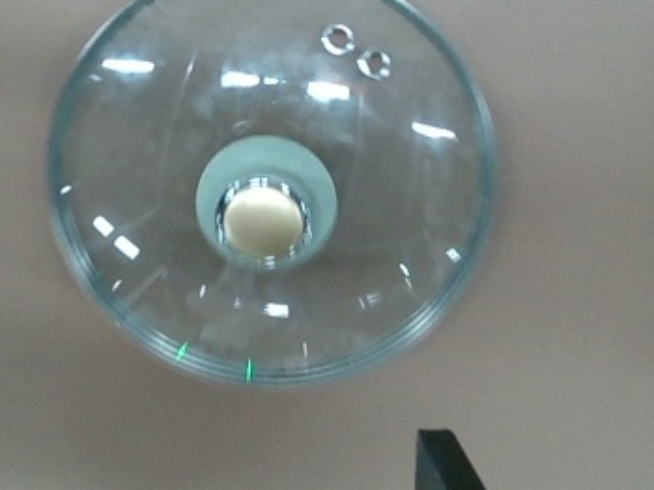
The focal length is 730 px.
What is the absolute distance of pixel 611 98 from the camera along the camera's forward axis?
1.212 ft

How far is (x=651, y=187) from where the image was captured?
0.39 meters

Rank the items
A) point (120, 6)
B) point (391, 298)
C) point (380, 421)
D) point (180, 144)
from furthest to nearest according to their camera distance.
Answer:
1. point (380, 421)
2. point (391, 298)
3. point (180, 144)
4. point (120, 6)

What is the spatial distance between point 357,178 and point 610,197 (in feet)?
0.43

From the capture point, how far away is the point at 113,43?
0.34 meters

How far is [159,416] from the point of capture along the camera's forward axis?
437 millimetres

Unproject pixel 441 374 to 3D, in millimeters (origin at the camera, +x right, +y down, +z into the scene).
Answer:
(65, 73, 434)

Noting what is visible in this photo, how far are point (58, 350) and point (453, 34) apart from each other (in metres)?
0.28

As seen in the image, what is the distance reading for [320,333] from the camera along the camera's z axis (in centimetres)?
41.7

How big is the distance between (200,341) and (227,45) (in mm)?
169

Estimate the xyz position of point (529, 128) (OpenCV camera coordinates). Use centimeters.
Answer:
(10.2, -6.0, 37.4)

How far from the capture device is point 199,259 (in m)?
0.39

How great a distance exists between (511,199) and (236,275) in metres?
0.15

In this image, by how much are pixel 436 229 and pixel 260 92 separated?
0.392 ft

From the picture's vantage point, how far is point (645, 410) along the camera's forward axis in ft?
1.47

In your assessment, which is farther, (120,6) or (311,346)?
(311,346)

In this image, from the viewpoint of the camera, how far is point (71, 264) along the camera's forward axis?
1.295 feet

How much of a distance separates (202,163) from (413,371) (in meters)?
0.17

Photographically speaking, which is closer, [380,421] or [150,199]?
[150,199]

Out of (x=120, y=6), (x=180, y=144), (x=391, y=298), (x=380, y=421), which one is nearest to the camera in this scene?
(x=120, y=6)

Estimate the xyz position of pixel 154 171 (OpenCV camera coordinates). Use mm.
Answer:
(-90, -38, 369)

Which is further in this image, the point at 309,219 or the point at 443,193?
the point at 443,193

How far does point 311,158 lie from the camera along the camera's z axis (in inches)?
14.05
